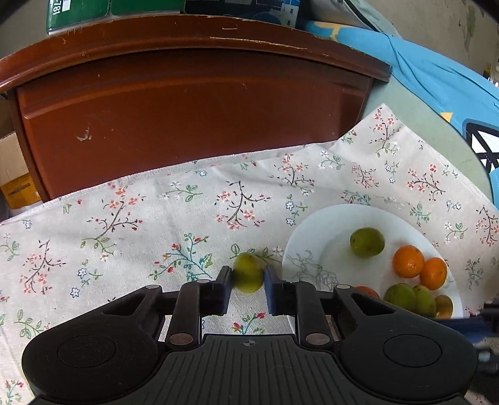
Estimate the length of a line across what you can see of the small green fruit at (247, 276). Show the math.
Actual size ≈ 2.9 cm
Endpoints: (244, 293), (252, 253)
Apparent size = √((252 − 244)² + (293 − 253)²) = 41 px
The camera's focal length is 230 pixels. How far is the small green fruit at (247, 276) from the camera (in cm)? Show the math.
Distance = focal length × actual size ÷ apparent size = 230 × 2.9 ÷ 41 = 16.3 cm
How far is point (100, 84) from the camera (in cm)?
13.9
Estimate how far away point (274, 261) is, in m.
0.190
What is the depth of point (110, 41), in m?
0.110
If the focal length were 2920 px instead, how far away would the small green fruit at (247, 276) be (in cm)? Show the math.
Distance = focal length × actual size ÷ apparent size = 2920 × 2.9 ÷ 41 = 206.5 cm
